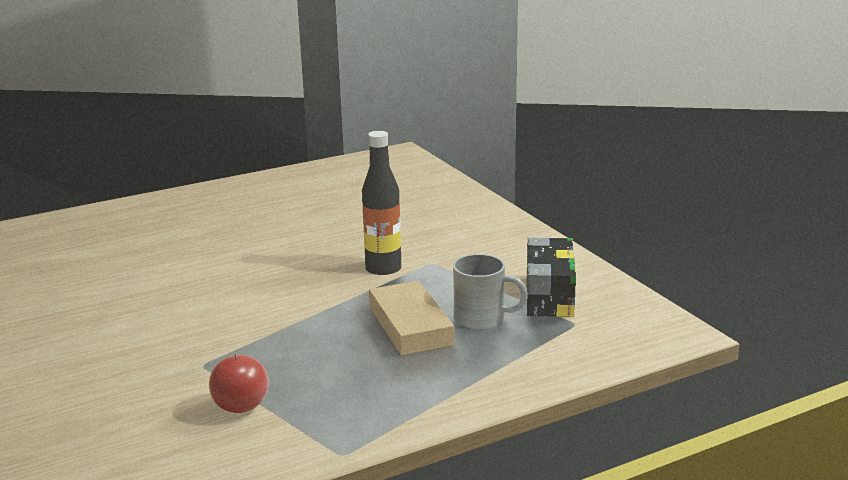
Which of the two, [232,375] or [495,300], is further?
[495,300]

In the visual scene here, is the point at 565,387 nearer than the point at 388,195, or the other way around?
the point at 565,387

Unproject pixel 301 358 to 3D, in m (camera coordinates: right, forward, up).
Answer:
(-0.172, 1.494, -0.166)

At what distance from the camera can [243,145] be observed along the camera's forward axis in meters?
4.40

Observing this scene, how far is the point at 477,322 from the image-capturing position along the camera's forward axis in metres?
1.56

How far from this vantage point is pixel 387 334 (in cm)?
154.9

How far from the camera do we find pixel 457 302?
1.56 m

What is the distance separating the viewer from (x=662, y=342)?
4.970 feet

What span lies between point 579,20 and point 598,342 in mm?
3354

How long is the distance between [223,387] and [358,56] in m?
1.65

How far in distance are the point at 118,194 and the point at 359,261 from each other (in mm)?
2388

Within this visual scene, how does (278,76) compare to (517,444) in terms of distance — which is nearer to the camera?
(517,444)

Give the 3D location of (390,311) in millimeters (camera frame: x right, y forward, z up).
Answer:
(-49, 1547, -104)

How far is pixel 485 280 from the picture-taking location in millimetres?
1529

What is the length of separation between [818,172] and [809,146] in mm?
294

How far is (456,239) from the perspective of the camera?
185.1 centimetres

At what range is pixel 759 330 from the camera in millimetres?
2914
